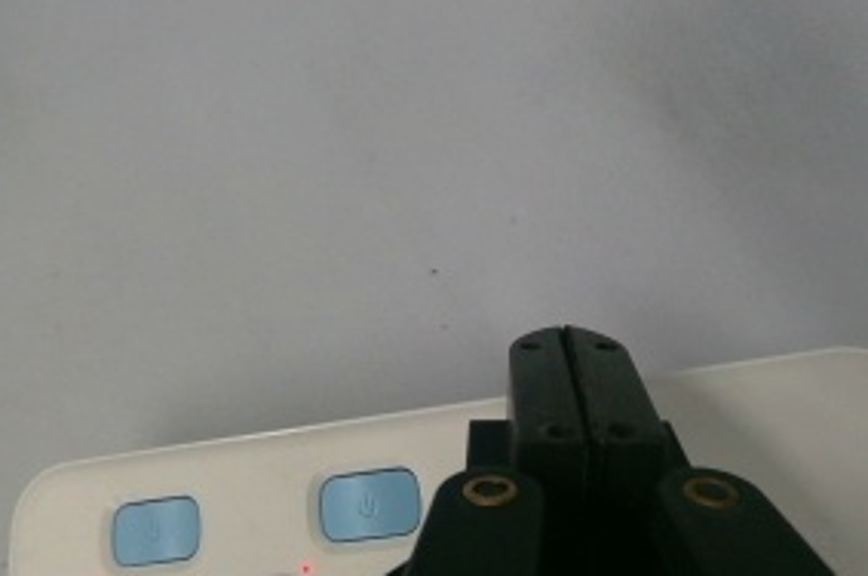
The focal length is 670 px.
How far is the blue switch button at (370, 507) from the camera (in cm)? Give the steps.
Physical size ≈ 1.1 cm
Edge pixels: (366, 473), (374, 537)
Size in the image = √((374 − 366)² + (537 − 473)²) = 64 px
Depth = focal length × physical size / size in the image = 670 × 1.1 / 64 = 11.5 cm
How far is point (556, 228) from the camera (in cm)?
14.9
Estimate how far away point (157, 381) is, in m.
0.16
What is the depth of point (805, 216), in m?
0.14
